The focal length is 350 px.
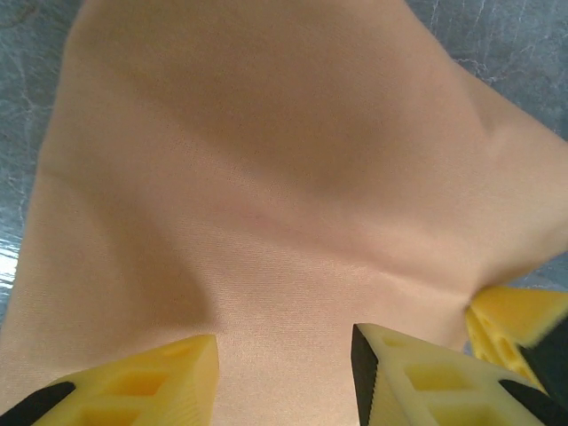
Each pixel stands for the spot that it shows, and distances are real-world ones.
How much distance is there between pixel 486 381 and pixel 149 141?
108 millimetres

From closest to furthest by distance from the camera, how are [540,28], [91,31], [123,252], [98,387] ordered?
1. [98,387]
2. [91,31]
3. [123,252]
4. [540,28]

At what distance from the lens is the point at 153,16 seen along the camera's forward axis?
0.097 m

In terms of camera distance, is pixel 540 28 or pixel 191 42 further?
pixel 540 28

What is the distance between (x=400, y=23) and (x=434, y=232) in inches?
3.81

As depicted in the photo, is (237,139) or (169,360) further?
(237,139)

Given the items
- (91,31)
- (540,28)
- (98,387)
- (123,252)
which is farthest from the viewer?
(540,28)

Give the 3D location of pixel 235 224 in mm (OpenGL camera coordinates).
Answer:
(-16, -4, -127)

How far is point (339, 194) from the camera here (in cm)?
14.0

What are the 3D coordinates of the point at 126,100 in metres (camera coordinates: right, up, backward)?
(-0.046, 0.034, -0.104)

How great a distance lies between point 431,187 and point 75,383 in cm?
15.3

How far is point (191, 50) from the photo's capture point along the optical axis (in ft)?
0.344

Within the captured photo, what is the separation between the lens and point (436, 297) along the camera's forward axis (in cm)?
18.7

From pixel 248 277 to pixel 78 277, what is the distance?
57 millimetres

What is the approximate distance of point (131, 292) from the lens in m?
0.121

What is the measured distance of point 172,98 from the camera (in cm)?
10.8

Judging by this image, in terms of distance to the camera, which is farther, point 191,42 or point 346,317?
point 346,317

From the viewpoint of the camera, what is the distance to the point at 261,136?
4.75 inches

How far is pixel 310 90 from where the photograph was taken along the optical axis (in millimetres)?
123

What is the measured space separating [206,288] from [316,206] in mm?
52

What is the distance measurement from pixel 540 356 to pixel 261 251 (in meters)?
0.117

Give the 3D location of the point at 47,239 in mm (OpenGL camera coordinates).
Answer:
(-70, -8, -104)

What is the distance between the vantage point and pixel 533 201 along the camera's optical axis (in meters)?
0.193
